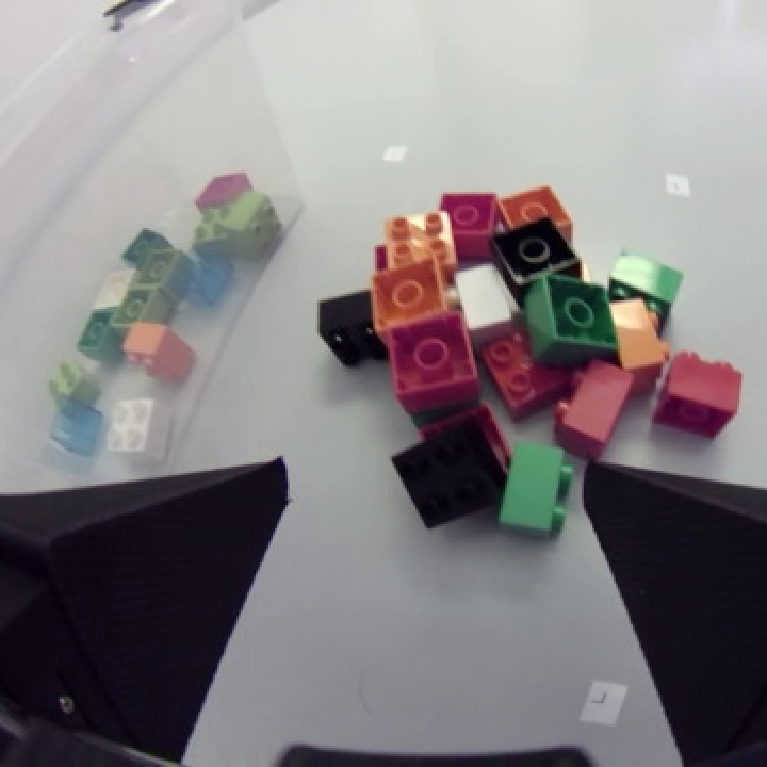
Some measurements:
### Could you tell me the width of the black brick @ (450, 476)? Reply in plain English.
I'd put it at 3.5 cm.

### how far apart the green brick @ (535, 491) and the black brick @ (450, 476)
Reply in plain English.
I'd say 3.2 cm.

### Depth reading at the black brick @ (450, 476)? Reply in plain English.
It's 16.8 cm away.

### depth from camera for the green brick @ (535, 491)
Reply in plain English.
That's 16.7 cm.

